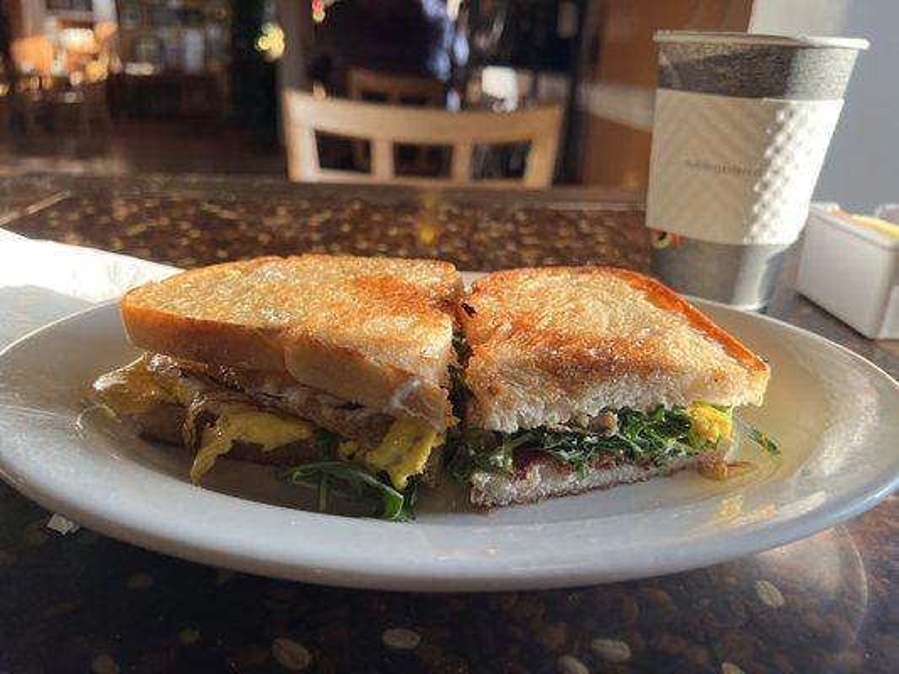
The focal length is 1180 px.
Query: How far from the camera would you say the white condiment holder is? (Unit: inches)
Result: around 19.5 inches
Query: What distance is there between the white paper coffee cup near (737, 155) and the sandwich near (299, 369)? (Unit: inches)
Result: around 8.1 inches
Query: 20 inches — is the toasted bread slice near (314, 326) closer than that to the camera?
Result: yes
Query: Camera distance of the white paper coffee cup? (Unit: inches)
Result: around 18.5 inches
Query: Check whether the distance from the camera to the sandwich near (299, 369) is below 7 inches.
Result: no
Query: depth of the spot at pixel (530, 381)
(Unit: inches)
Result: around 14.6 inches
